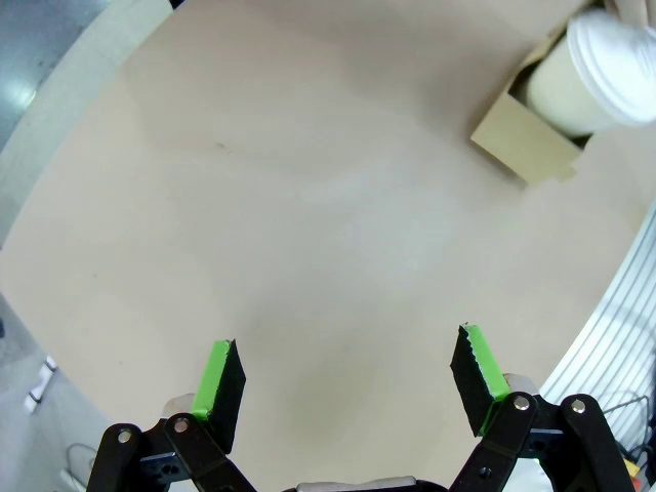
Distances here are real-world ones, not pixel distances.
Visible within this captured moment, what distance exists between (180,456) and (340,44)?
0.386 meters

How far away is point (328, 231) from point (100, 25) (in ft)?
5.489

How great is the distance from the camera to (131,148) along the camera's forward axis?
350mm

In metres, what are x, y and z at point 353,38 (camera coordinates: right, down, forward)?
(0.027, -0.226, 0.350)

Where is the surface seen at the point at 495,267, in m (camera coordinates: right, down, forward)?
(0.171, 0.016, 0.353)

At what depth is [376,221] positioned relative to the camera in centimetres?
35.2

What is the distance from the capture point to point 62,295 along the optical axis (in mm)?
351

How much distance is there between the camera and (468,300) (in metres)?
0.353

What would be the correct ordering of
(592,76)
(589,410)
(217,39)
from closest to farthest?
(589,410)
(592,76)
(217,39)

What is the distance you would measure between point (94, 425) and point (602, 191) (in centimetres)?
180.2

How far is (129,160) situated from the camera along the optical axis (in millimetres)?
350

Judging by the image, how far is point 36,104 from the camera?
1228 mm

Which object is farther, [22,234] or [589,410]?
[22,234]

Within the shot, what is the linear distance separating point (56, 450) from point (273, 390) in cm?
174.1

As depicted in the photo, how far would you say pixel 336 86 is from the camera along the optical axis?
1.151 feet

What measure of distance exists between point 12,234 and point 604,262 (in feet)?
2.385

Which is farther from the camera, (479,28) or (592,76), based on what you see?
(479,28)

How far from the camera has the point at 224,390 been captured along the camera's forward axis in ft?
0.380

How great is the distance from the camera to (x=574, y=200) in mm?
353

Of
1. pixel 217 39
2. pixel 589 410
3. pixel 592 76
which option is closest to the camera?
pixel 589 410

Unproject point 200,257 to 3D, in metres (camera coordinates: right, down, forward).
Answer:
(-0.125, 0.006, 0.351)

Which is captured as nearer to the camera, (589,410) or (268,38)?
(589,410)

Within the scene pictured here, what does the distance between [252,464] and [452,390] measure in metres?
0.228
